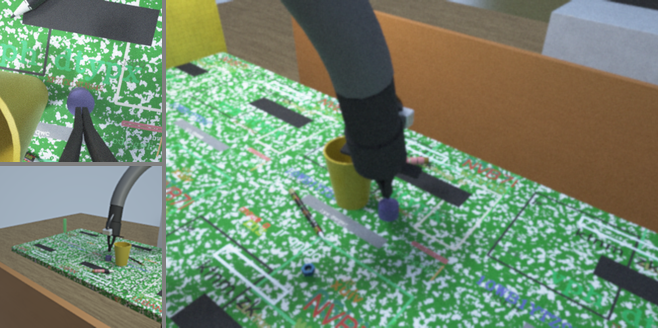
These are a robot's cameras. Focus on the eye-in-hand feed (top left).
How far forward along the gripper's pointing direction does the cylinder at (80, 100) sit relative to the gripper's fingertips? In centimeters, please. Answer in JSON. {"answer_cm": 2.3}
